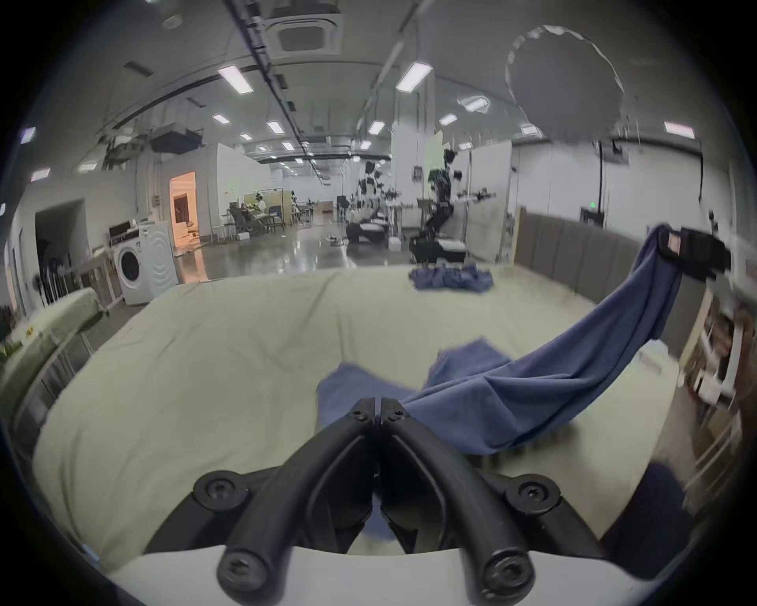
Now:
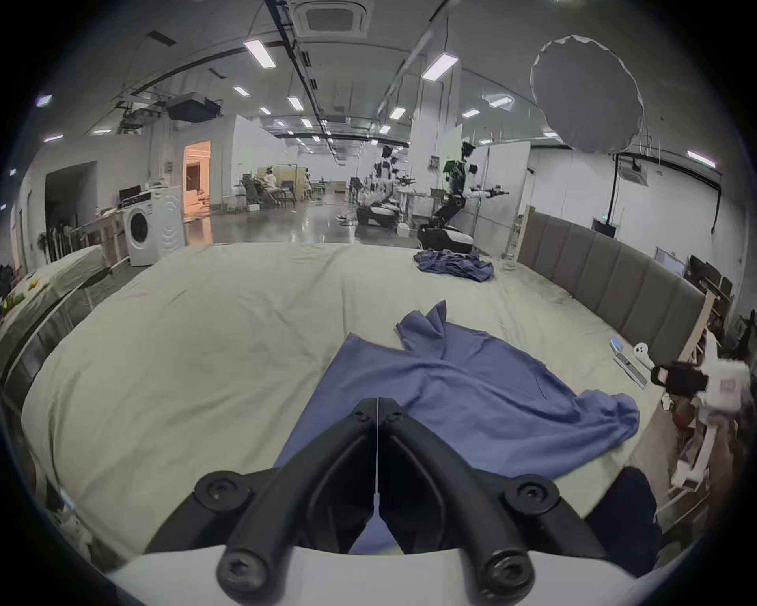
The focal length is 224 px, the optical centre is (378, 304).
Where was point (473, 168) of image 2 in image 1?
[458, 174]
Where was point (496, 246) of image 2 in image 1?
[490, 249]
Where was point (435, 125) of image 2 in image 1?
[414, 135]
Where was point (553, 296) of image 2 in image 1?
[556, 296]
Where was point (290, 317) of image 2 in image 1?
[287, 359]
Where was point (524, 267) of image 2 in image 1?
[522, 270]
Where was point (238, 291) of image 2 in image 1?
[231, 333]
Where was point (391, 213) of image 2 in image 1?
[380, 228]
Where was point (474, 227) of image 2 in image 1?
[465, 233]
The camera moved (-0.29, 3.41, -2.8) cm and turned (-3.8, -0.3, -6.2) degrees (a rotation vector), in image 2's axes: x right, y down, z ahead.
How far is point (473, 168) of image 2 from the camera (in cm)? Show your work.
In image 1: (458, 174)
Lens distortion: too large to triangulate
Depth ~ 215.4 cm
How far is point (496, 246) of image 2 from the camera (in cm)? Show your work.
In image 1: (490, 249)
Lens distortion: too large to triangulate
Depth ~ 290.7 cm
